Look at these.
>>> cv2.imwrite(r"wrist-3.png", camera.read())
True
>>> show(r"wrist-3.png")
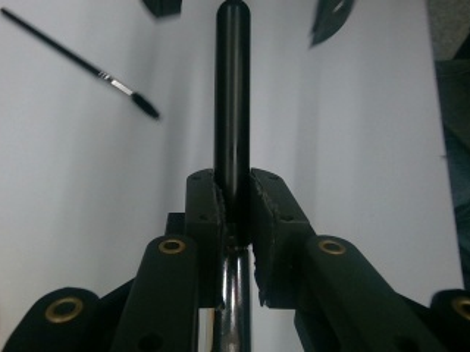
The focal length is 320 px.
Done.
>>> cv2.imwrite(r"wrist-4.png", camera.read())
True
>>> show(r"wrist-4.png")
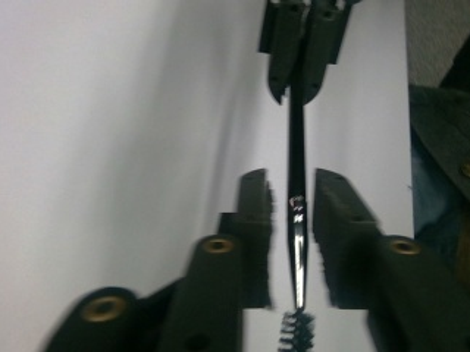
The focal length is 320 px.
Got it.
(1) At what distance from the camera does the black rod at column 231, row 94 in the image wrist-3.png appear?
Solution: Roughly 3.4 inches
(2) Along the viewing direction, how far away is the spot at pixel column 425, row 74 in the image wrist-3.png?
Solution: Roughly 8.6 inches
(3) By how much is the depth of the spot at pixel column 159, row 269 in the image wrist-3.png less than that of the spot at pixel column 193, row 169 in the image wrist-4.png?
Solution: 5.4 inches
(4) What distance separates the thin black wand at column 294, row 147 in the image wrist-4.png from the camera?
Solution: Roughly 4.4 inches
